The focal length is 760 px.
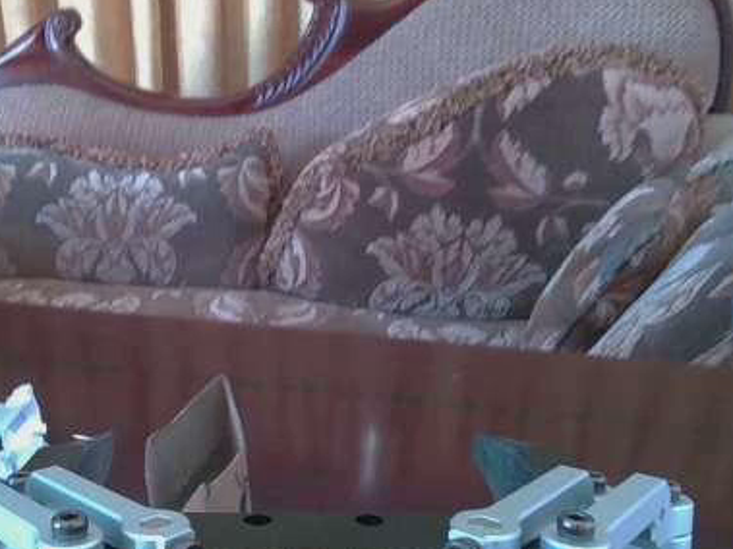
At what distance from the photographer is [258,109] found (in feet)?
5.344

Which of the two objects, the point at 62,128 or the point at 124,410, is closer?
the point at 124,410

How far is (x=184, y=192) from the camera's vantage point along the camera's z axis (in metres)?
1.451

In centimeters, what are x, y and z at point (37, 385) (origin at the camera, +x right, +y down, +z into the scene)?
(-19.4, 6.6, 42.6)

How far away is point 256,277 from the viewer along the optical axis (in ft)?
4.864

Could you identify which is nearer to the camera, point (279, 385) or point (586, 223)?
point (279, 385)

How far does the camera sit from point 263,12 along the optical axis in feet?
6.805

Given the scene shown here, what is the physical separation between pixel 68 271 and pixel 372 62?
0.753 metres

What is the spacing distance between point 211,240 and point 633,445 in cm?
113.4

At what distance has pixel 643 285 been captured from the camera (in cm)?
106.4

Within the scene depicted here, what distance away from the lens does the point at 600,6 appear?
4.862ft

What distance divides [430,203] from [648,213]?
396mm

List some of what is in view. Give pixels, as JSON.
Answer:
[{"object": "stand", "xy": [202, 453]}]

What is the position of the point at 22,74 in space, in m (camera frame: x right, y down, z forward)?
(-0.773, -0.454, 1.615)

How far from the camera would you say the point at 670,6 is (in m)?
1.494

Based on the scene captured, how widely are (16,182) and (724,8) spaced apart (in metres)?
1.406

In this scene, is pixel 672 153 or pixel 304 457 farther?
pixel 672 153

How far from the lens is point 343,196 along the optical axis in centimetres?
139.5
